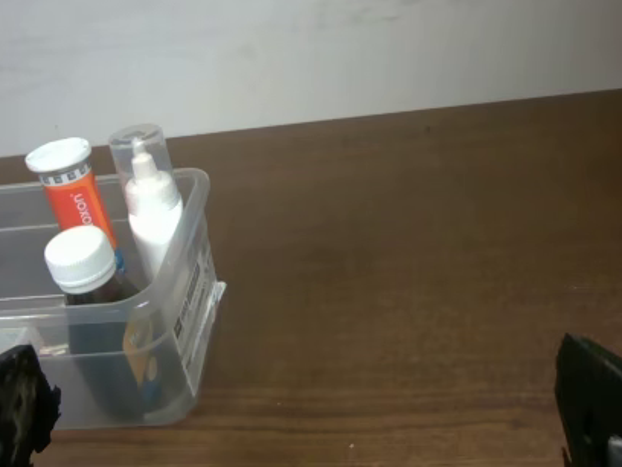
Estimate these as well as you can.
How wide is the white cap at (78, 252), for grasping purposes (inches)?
About 1.2 in, judging by the image.
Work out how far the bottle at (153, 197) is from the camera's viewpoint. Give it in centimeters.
Close to 27.6 cm.
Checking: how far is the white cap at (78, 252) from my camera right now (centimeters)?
Maybe 23.3 cm.
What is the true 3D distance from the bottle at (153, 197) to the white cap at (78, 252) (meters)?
Just about 0.056 m.
